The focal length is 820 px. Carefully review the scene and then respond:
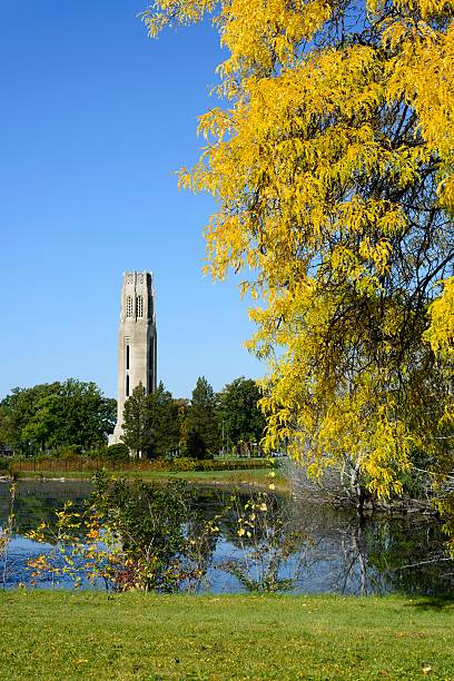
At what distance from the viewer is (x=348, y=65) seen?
23.4 feet

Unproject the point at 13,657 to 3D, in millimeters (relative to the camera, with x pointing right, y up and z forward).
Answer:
(-1729, -2568, 6664)

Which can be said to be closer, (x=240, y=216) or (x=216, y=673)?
(x=216, y=673)

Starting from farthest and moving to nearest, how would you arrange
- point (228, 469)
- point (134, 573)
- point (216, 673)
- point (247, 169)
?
1. point (228, 469)
2. point (134, 573)
3. point (247, 169)
4. point (216, 673)

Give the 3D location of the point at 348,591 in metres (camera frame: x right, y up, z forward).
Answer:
(2.29, -4.71, 15.42)

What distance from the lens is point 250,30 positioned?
24.7 ft

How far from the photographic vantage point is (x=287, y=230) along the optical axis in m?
7.29

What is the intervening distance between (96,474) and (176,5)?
9343 millimetres

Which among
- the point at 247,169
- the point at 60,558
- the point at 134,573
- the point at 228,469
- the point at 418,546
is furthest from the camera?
the point at 228,469

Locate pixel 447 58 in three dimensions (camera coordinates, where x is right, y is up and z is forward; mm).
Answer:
(1781, 2275, 6625)

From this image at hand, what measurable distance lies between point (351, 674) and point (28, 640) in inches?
118

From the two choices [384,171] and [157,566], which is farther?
[157,566]

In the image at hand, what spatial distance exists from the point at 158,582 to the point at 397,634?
6.01 meters

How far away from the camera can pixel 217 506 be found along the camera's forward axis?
31.2 metres

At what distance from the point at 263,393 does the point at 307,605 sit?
13.7 feet

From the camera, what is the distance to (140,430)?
237ft

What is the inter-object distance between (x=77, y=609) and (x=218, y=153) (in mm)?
6256

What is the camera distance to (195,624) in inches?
355

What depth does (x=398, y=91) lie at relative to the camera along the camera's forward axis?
7.09 meters

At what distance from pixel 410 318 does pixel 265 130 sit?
8.64 feet

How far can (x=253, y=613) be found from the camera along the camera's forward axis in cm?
1057

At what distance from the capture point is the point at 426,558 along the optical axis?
19.5 metres

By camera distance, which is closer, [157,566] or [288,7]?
[288,7]
